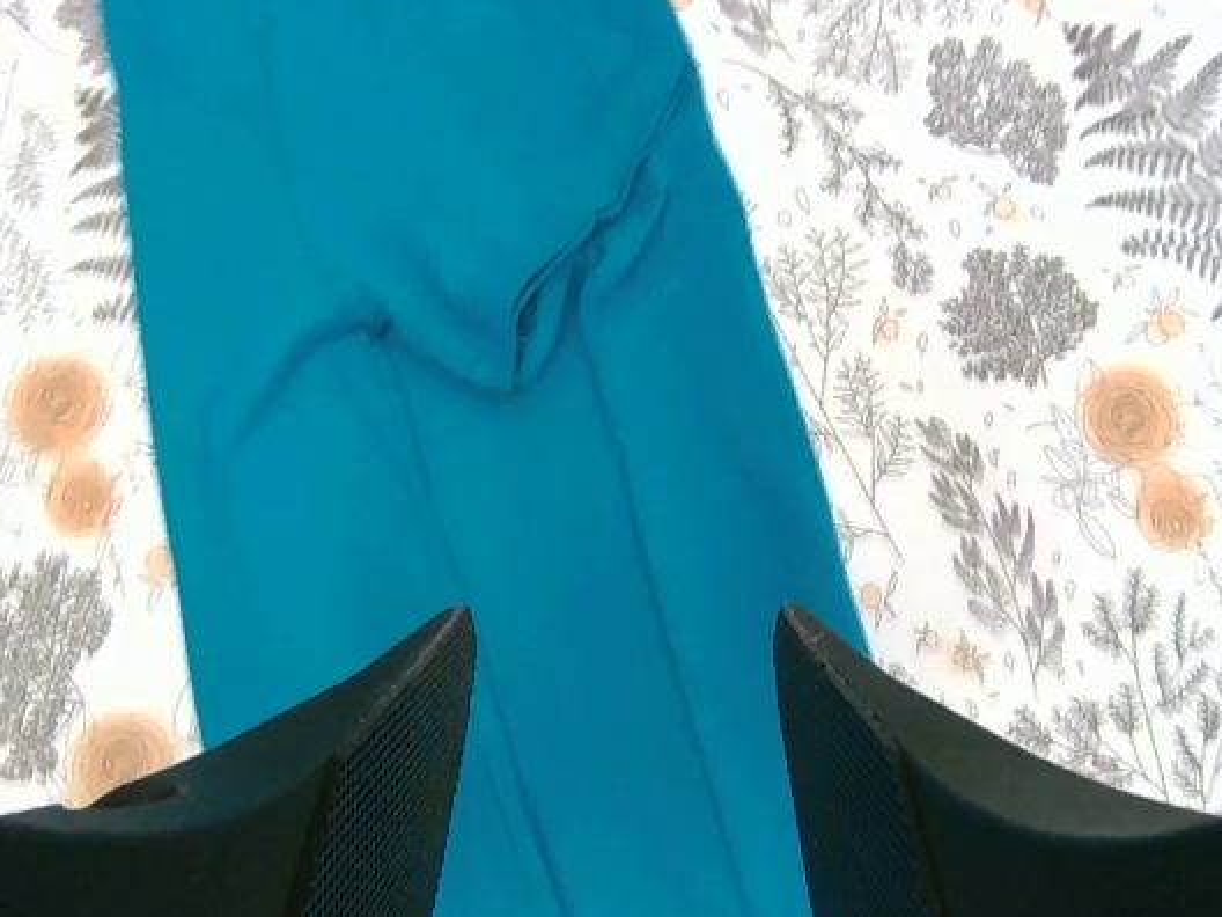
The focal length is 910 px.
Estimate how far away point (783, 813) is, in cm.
33.0
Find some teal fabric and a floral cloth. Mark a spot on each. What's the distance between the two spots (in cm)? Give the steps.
Teal fabric: pixel (468, 367), depth ≈ 34.9 cm
Floral cloth: pixel (1049, 177), depth ≈ 37.3 cm
Difference in the image plane ≈ 24.9 cm
Depth difference = 37.3 − 34.9 = 2.4 cm
Distance = √(difference in the image plane² + depth difference²) = √(24.9² + 2.4²) = 25.0 cm
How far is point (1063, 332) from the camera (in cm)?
36.3
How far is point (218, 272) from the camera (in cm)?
35.7
